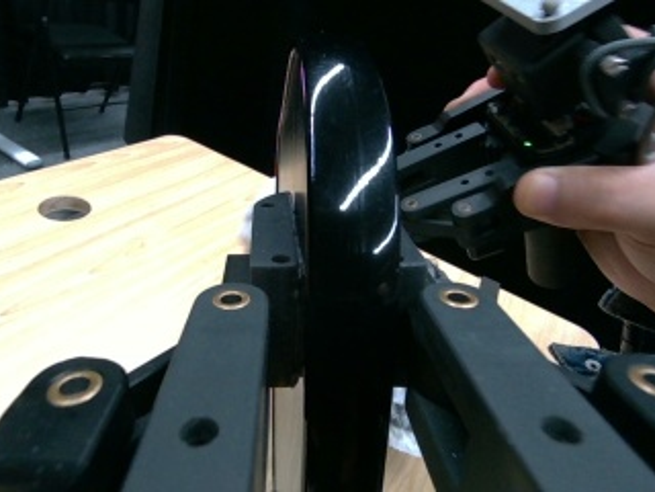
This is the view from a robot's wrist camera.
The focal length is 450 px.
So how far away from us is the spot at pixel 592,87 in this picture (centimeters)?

around 14.9cm

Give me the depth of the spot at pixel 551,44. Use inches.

around 6.1in

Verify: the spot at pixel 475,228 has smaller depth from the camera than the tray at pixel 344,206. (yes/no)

no

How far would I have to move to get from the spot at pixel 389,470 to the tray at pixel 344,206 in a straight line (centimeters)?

around 26.9cm

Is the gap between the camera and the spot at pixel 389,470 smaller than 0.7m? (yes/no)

yes

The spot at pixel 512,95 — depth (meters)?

around 0.206m

